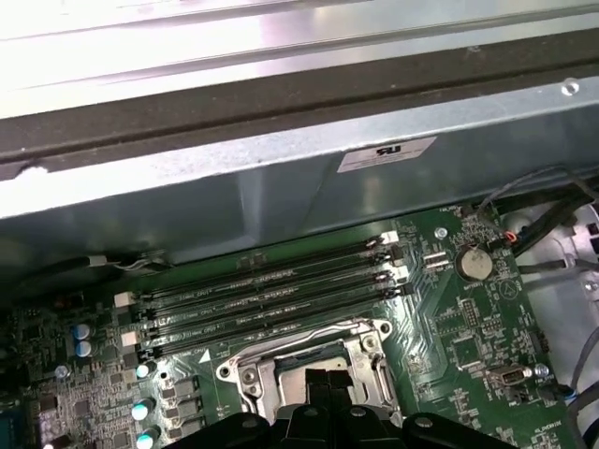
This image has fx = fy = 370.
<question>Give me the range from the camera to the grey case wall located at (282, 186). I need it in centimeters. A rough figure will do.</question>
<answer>Roughly 13 centimeters</answer>
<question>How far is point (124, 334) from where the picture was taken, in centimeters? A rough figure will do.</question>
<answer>Roughly 18 centimeters</answer>
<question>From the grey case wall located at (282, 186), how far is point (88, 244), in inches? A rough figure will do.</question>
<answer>Roughly 3 inches</answer>
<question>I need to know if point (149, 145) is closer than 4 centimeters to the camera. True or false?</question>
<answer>False</answer>
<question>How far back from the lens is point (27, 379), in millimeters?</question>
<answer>Roughly 190 millimeters</answer>
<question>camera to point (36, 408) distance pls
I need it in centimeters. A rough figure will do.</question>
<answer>Roughly 19 centimeters</answer>
